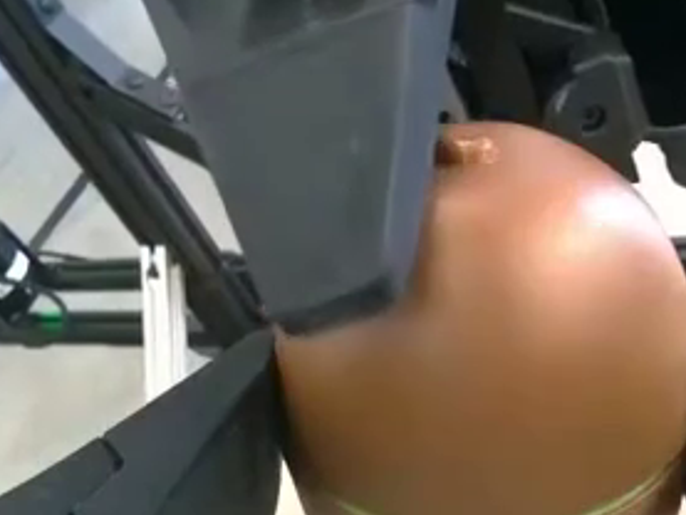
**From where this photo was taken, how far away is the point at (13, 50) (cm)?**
around 42.4 centimeters

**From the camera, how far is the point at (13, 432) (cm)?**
around 195.9 centimeters

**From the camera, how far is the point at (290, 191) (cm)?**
around 7.1 centimeters

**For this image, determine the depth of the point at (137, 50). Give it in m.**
around 2.884 meters

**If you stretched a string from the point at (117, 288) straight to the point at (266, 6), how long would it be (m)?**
around 0.611 meters

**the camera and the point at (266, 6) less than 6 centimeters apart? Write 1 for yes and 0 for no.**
0

